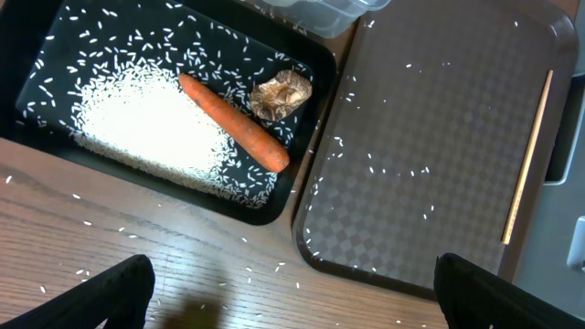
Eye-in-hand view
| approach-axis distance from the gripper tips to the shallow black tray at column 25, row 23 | 20.9 cm |
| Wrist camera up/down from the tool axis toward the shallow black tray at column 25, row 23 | up |
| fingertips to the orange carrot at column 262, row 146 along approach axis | 19.7 cm |
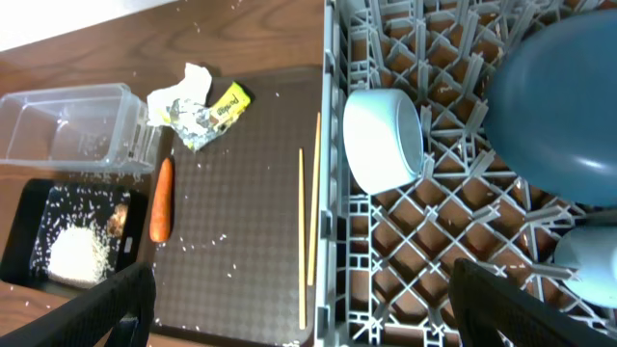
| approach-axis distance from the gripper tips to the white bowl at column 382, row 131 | 21.2 cm |
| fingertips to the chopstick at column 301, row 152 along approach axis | 35.3 cm |
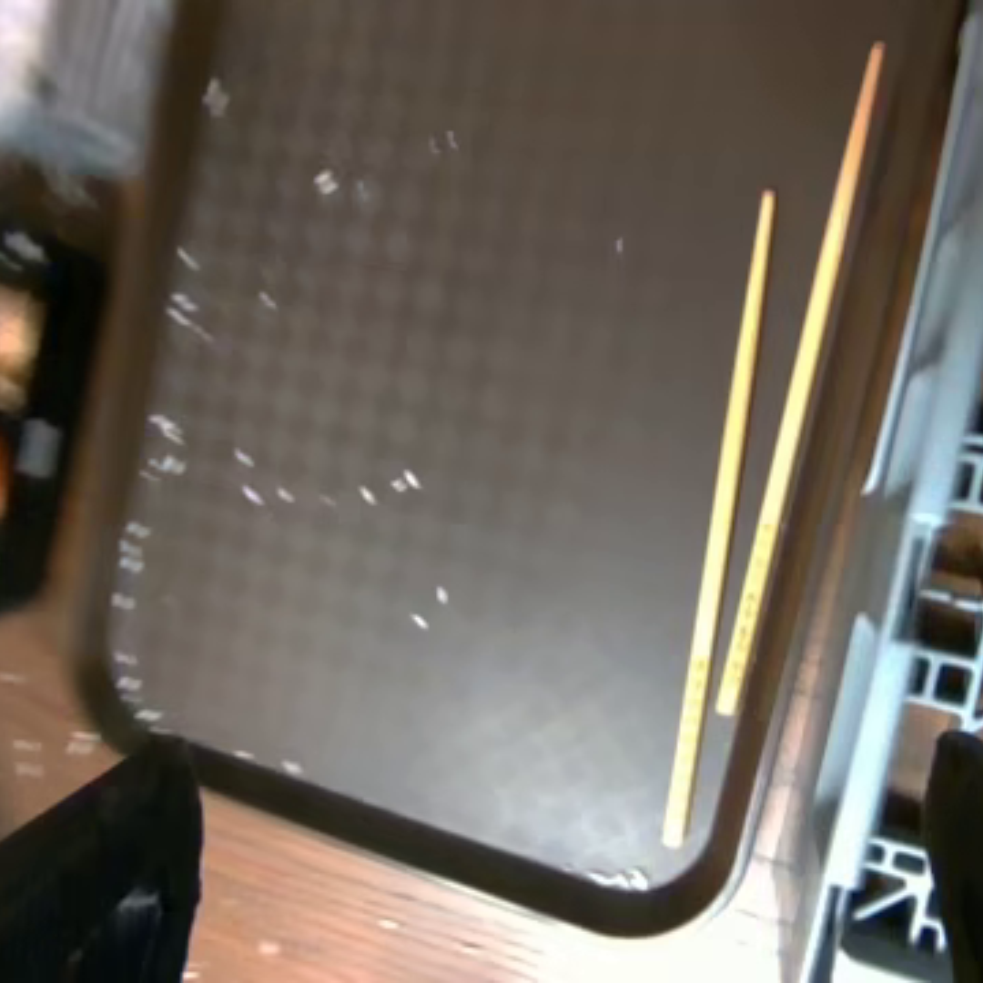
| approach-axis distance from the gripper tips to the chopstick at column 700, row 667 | 19.7 cm |
